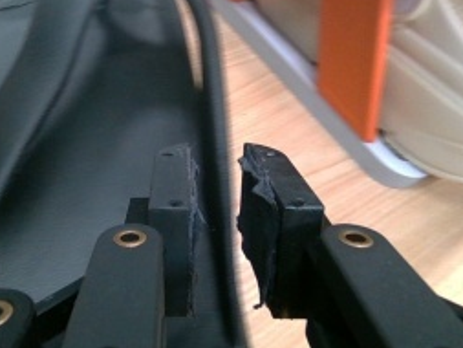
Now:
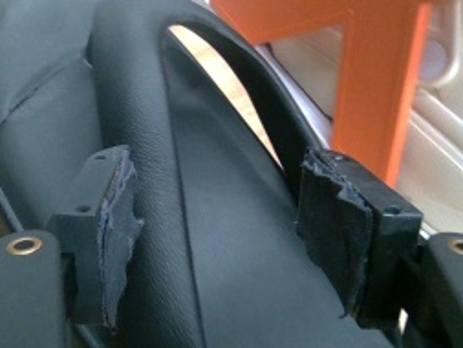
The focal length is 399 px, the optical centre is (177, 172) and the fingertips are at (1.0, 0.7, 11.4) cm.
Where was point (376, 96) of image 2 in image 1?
[354, 33]
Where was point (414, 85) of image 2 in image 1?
[388, 20]
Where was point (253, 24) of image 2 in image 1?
out of view
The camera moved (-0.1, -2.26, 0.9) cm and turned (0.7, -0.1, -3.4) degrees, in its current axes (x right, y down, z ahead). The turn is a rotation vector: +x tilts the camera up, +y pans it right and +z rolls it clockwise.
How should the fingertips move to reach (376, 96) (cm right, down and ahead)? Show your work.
Match in image 1: (354, 33)
Lens distortion: small
With the camera's turn undone = (354, 33) rotated by (-0.7, 0.1, 3.4) degrees = (362, 49)
Shift in y = 49 - 96 = -47 px
Pixels from centre = 49 - 172 = -123 px
Depth = (focal length * move down - pixels from centre * move ahead) / shift = (399 * (-2.26) - (-123) * 0.9) / (-47) = (-901.74 - (-110.7)) / (-47) = -791.04 / (-47) = 16.8 cm
Right of the camera = (x - centre x) * depth / focal length = (376 - 177) * 16.8 / 399 = 8.4 cm
Down from the camera = (y - centre y) * depth / focal length = (96 - 172) * 16.8 / 399 = -3.2 cm
From the fingertips = (right, down, depth) - fingertips = (8.4, -3.2, 16.8) - (1.0, 0.7, 11.4) = (7.4, -3.9, 5.4) cm
Between the fingers? no
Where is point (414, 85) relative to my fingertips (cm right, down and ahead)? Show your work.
Match in image 1: (388, 20)
Lens distortion: small
With the camera's turn undone = (388, 20) rotated by (-0.7, 0.1, 3.4) degrees = (396, 38)
Shift in y = 38 - 85 = -47 px
Pixels from centre = 38 - 172 = -134 px
Depth = (focal length * move down - pixels from centre * move ahead) / shift = (399 * (-2.26) - (-134) * 0.9) / (-47) = (-901.74 - (-120.6)) / (-47) = -781.14 / (-47) = 16.6 cm
Right of the camera: about 10.0 cm
Down from the camera: about -3.7 cm
From the fingertips = (right, down, depth) - fingertips = (10.0, -3.7, 16.6) - (1.0, 0.7, 11.4) = (9.0, -4.4, 5.2) cm
Between the fingers? no
